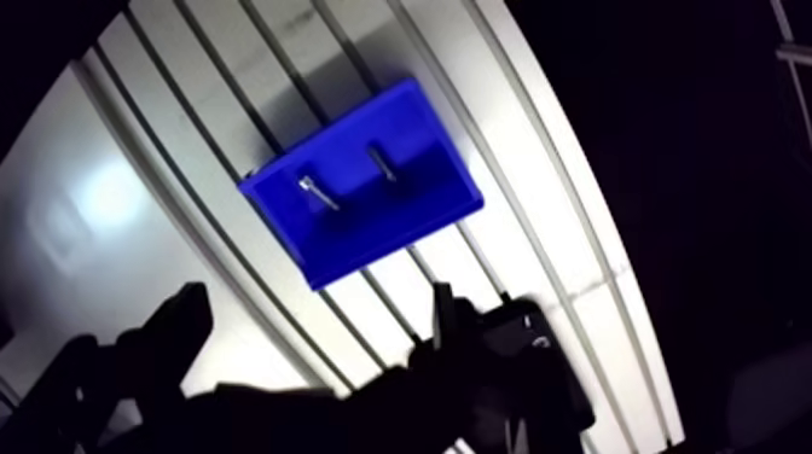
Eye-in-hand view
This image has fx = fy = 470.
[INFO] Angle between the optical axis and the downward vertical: 24°
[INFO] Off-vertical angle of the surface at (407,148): 90°
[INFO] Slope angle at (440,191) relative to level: 80°
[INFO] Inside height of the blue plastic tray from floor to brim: 2.8 in
